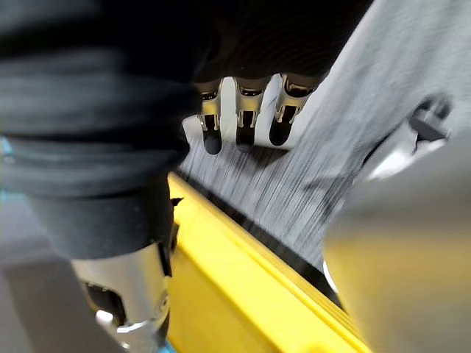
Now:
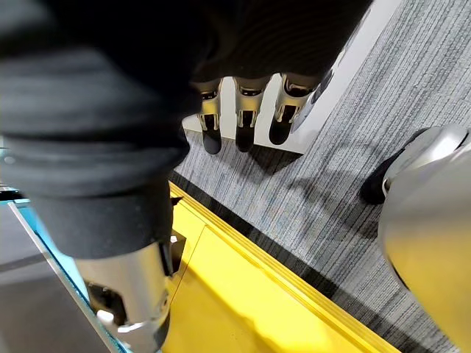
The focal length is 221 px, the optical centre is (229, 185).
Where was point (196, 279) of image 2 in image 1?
[191, 263]
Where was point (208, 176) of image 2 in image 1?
[206, 170]
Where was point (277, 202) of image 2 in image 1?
[269, 193]
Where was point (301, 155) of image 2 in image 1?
[290, 150]
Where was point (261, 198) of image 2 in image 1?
[254, 189]
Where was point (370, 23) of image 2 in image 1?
hidden
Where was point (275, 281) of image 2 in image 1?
[259, 262]
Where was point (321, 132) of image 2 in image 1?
[308, 128]
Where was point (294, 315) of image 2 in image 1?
[275, 292]
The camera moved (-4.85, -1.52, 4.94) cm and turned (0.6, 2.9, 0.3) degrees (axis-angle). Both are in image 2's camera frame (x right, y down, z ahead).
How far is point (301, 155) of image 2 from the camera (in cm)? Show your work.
Same point in image 1: (290, 150)
Lens distortion: small
With the camera's turn undone = (290, 150) rotated by (-0.6, -2.9, -0.3) degrees = (278, 153)
Disparity in x = 278 - 301 = -23 px
Pixels from centre = 278 - 229 = 49 px
Depth = (focal length × move right - pixels from centre × move ahead) / disparity = (221 × (-4.85) - 49 × 4.94) / (-23) = (-1071.85 - 242.06) / (-23) = -1313.91 / (-23) = 57.1 cm
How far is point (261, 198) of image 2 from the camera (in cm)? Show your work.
Same point in image 1: (254, 189)
Lens distortion: small
With the camera's turn undone = (254, 189) rotated by (-0.6, -2.9, -0.3) degrees = (243, 191)
Disparity in x = 243 - 261 = -18 px
Pixels from centre = 243 - 229 = 14 px
Depth = (focal length × move right - pixels from centre × move ahead) / disparity = (221 × (-4.85) - 14 × 4.94) / (-18) = (-1071.85 - 69.16) / (-18) = -1141.01 / (-18) = 63.4 cm
